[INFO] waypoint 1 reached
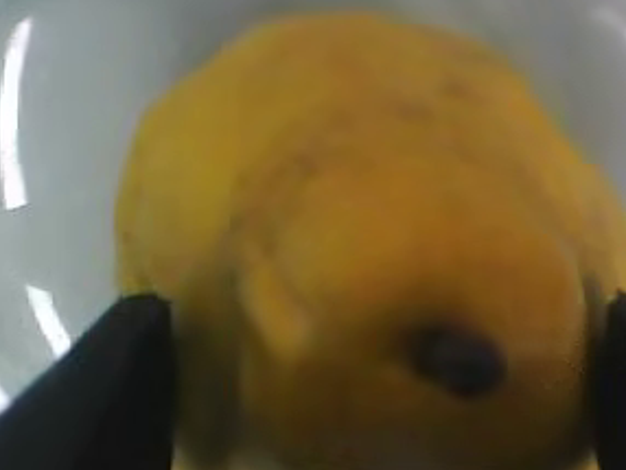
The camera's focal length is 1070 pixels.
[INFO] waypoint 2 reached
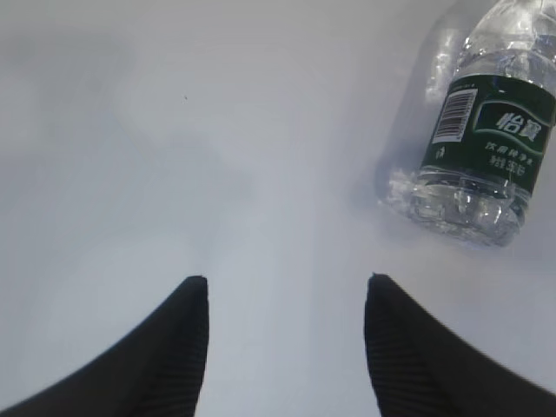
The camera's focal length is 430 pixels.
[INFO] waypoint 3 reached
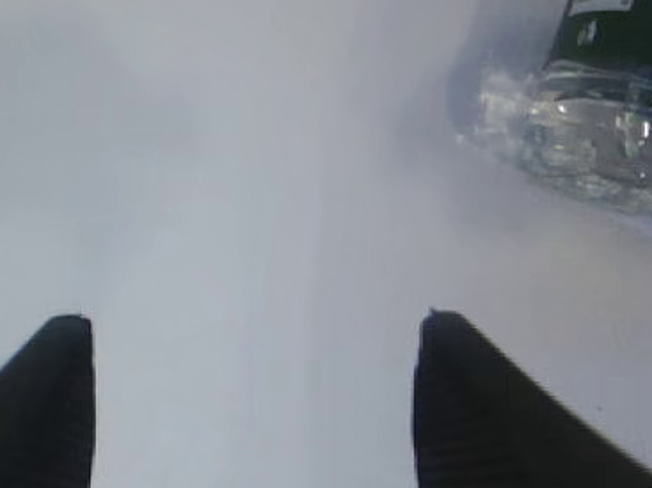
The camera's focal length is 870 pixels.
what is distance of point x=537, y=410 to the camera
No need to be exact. About 4 inches.
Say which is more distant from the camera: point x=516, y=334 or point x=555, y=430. Point x=516, y=334.
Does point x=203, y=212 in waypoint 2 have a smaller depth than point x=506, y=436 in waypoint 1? No.
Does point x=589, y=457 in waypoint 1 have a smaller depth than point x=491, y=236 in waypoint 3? Yes.
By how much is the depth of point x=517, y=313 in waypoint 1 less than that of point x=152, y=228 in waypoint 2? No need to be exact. 7 inches.
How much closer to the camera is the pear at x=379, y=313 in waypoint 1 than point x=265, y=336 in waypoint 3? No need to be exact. 7 inches.
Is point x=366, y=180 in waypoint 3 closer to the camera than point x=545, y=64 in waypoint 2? No.
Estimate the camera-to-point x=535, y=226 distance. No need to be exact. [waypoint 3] About 11 inches.
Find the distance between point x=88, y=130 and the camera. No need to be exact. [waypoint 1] About 6 inches.
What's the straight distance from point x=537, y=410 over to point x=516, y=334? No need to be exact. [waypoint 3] About 8 inches.
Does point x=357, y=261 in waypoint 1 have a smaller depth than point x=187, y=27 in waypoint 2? Yes.
